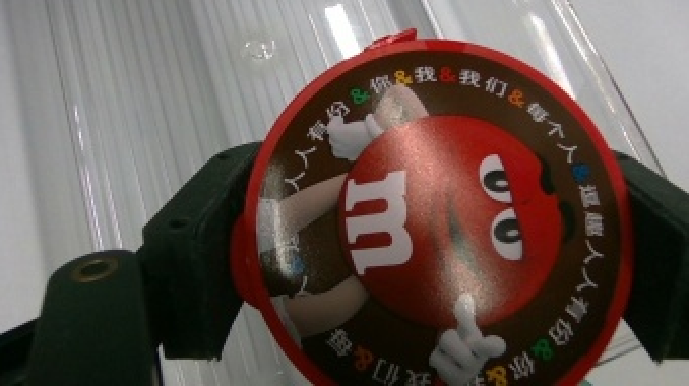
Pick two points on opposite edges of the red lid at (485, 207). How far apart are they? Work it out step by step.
Physical span ≈ 6.1 cm
Endpoints: (246, 207), (627, 207)
Apparent span = 627 - 246 = 381 px
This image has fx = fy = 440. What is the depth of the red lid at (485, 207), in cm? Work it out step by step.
Distance = focal length · physical span / apparent span = 440 · 6.1 / 381 = 7.0 cm
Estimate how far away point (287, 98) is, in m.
0.178
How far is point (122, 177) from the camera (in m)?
0.166
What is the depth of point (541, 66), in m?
0.190
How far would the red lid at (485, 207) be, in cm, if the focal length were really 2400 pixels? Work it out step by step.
Distance = focal length · physical span / apparent span = 2400 · 6.1 / 381 = 38.4 cm
